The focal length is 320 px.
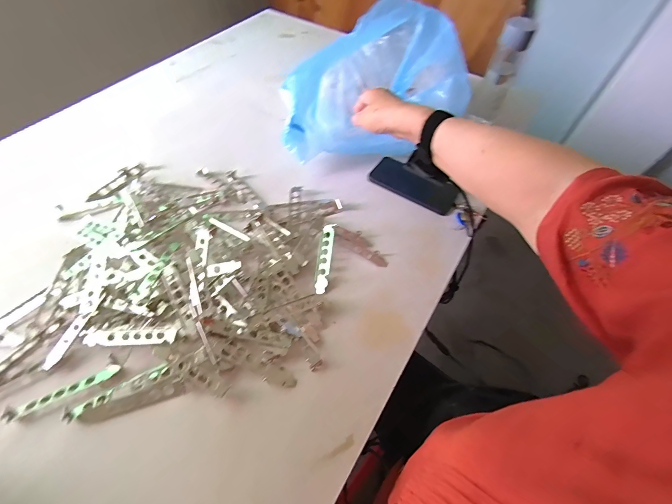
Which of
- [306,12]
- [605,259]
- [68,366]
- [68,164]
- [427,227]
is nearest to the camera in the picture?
[605,259]

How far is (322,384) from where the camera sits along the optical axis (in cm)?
41.8

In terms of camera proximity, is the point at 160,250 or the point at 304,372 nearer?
the point at 304,372

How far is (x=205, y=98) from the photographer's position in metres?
0.843

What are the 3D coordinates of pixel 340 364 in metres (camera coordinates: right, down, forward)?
(0.006, 0.150, 0.429)

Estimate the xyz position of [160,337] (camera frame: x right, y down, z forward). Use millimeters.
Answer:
(-231, 112, 425)

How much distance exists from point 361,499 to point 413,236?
41.5 centimetres

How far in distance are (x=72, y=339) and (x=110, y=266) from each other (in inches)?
4.35

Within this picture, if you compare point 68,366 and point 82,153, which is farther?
point 82,153

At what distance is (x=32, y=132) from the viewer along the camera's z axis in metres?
0.794

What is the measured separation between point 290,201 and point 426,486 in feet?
1.491

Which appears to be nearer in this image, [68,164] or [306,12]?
[68,164]

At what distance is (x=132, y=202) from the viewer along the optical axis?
549 millimetres

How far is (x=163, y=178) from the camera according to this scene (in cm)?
63.6

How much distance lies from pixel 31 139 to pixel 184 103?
370mm

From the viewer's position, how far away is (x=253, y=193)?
59.3 centimetres

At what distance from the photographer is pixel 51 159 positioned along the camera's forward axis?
2.610 feet

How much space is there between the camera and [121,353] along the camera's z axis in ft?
1.371

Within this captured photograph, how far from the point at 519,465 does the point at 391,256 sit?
13.59 inches

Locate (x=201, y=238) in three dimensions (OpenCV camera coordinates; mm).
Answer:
(-206, -20, 495)

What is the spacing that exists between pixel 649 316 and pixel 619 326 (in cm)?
3.3

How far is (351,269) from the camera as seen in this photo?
515 millimetres

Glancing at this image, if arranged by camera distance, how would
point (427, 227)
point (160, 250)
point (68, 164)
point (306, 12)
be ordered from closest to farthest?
point (160, 250) < point (427, 227) < point (68, 164) < point (306, 12)
